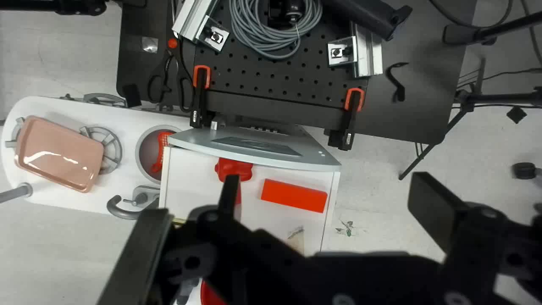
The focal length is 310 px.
If a slot were just wide enough for the pink tray seen at (59, 155) to pass through, could the orange block seen at (294, 195) pass through it too?
A: yes
B: no
Answer: A: yes
Which side of the frame should the arm head for if it wants to avoid the pink tray seen at (59, 155): left or right?
A: right
B: left
Answer: A: right
Should I tell someone to clear more table space for the pink tray seen at (59, 155) than for the orange block seen at (294, 195)?
A: no
B: yes
Answer: B: yes
